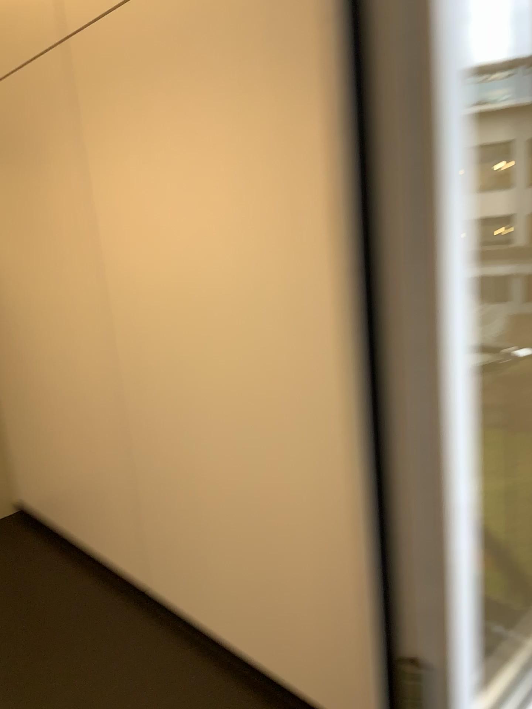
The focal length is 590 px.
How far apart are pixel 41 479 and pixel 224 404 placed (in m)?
1.76

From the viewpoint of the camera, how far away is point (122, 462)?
7.79ft

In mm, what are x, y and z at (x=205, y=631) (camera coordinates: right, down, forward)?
(-217, 1037, 2150)

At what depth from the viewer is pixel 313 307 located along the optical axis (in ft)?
4.63

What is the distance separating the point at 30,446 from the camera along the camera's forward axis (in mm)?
3129

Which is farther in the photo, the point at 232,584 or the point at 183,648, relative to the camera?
the point at 183,648

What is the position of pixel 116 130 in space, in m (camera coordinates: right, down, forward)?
(-0.47, -0.69, 1.89)

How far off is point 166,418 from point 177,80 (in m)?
1.07

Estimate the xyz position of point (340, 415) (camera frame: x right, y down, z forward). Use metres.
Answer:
(0.18, 0.17, 1.43)

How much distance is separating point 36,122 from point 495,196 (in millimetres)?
1899

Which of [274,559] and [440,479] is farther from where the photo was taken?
[274,559]

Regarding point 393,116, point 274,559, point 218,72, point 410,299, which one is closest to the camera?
point 393,116

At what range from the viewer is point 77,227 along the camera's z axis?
2.21 metres

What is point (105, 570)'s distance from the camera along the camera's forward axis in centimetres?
271

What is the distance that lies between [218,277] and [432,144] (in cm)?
131

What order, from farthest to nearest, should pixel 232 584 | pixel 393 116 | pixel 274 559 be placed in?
pixel 232 584 > pixel 274 559 > pixel 393 116

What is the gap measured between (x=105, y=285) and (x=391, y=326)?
1.86 metres

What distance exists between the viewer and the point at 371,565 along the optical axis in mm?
1413

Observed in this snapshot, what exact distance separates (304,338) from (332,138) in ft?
1.66

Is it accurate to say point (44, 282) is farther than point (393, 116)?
Yes

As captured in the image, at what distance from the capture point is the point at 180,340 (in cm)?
189

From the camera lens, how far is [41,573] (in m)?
2.73

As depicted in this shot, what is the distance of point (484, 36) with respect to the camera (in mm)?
977
